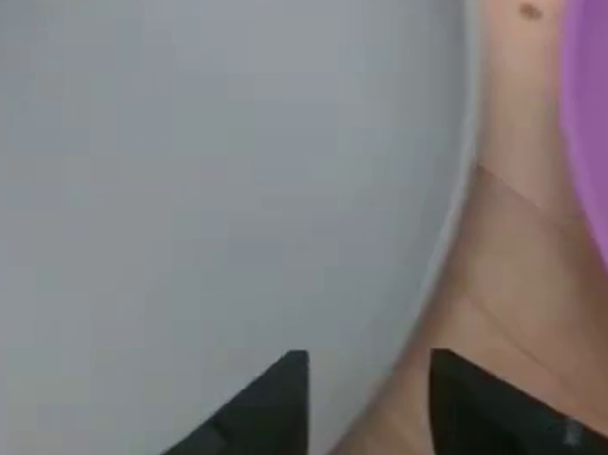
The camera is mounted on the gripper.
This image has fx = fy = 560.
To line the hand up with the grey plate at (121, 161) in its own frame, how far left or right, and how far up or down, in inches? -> To line the gripper up with the grey plate at (121, 161) in its own frame, it should move 2.7 in left and 1.1 in up.
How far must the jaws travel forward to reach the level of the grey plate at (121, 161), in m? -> 0.074 m in the pointing direction.
